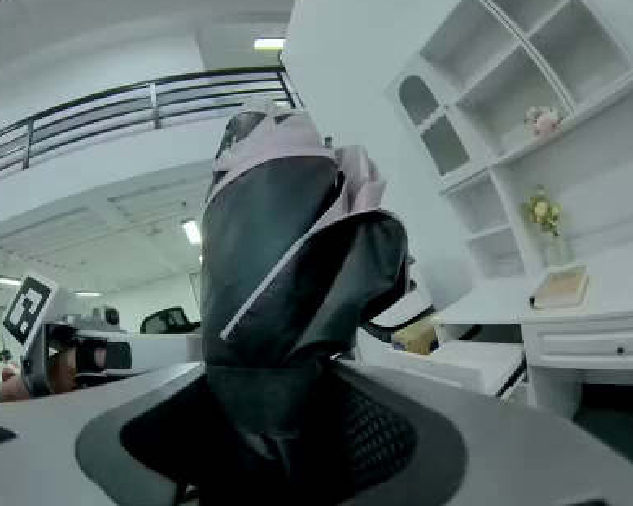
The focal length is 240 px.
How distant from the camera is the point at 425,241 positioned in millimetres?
1787

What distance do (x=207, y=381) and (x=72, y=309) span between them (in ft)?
0.543

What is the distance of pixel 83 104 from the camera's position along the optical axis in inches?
68.32

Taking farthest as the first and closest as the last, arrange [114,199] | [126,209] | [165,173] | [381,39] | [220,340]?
[126,209] → [114,199] → [165,173] → [381,39] → [220,340]

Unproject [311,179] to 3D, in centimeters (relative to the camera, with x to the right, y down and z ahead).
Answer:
(-0.1, -2.9, 9.4)

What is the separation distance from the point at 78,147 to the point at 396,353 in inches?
129.43

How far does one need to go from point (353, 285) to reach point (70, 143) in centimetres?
327.1

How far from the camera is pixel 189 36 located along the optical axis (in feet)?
8.266

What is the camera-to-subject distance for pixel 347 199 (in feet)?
0.320

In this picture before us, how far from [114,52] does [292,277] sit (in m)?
4.318

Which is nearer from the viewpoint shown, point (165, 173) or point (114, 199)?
point (165, 173)

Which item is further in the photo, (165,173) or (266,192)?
(165,173)

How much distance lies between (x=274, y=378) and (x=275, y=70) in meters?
3.626

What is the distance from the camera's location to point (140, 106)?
1.999 meters

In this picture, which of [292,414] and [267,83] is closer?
[292,414]

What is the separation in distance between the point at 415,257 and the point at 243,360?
2.000 metres

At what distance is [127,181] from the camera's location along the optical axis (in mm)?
1775

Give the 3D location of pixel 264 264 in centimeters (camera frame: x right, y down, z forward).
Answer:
(-1.9, 0.4, 8.6)

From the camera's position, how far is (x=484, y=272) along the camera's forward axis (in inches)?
49.44

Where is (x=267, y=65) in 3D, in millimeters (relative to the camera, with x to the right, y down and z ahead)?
(-558, -2504, 2712)

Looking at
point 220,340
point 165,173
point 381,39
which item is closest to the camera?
point 220,340

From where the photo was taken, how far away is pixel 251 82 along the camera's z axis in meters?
2.562

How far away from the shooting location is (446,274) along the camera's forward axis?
1.693 meters
